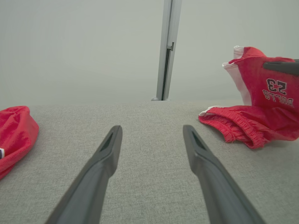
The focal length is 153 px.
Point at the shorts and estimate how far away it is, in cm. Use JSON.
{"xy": [277, 105], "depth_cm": 26.6}
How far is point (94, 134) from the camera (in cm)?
28.3
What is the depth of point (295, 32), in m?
0.697
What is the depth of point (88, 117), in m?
0.337
